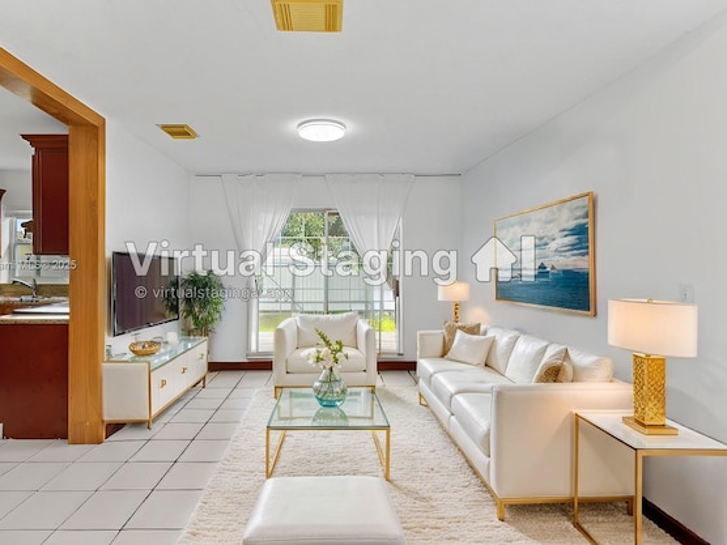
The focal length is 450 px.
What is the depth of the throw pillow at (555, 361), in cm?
288.9
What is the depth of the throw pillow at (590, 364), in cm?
277.3
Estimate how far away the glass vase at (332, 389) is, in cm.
336.1
